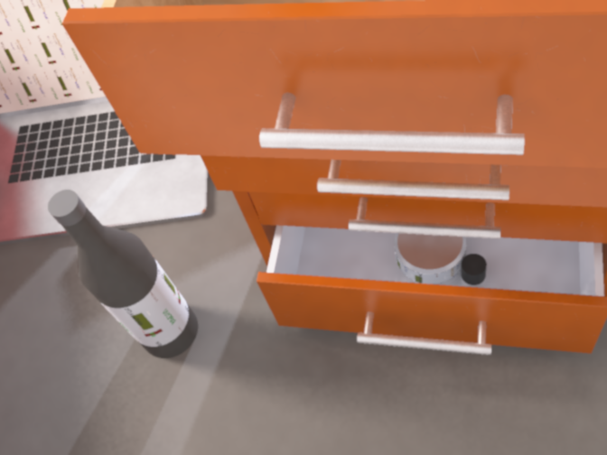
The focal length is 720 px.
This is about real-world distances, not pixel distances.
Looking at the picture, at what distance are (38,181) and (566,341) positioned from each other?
76.7 cm

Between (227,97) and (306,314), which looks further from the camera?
(306,314)

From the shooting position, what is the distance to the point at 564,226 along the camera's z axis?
0.69 m

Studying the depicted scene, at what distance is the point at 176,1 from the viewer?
517mm

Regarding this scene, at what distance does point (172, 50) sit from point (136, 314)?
0.45 metres

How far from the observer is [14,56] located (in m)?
1.09

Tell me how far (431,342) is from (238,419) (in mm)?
248

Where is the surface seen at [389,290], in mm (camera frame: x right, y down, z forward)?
(89, 65, 744)

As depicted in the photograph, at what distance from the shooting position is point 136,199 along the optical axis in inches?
40.44

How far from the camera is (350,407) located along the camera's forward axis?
0.83 meters

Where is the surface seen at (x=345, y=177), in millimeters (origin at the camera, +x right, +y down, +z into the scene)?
(35, -41, 595)

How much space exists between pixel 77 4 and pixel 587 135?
0.83 meters

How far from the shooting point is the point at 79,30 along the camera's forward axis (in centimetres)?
39.8

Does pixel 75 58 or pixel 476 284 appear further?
pixel 75 58

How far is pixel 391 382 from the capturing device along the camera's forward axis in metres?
0.84

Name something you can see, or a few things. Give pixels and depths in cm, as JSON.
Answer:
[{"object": "cap", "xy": [473, 269], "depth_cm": 84.2}, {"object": "laptop", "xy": [56, 129], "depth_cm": 112.7}, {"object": "can", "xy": [429, 256], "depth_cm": 85.1}]

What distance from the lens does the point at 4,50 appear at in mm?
1079
